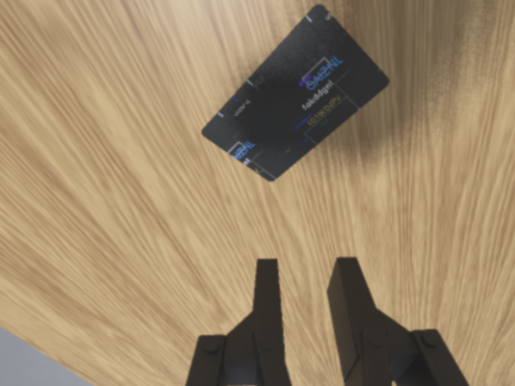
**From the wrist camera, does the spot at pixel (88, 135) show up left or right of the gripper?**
left

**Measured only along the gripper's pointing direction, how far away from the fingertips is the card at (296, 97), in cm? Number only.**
9.6

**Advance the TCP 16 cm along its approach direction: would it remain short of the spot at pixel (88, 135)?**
Nope

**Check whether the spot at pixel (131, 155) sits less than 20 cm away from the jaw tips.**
Yep

